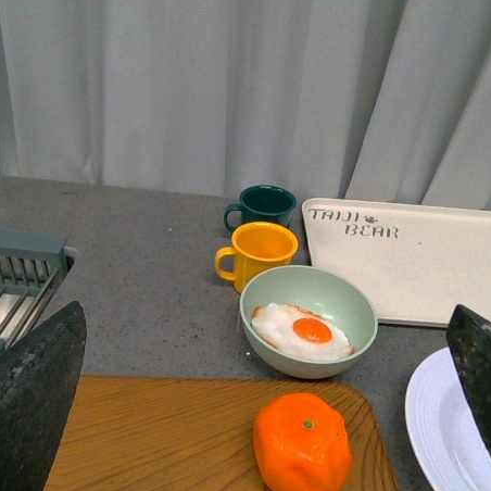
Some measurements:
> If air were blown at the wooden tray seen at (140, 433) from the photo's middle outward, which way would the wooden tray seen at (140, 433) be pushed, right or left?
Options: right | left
left
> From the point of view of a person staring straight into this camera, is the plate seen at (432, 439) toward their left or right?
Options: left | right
left
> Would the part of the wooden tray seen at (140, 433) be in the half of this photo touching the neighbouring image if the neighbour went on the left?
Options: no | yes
yes
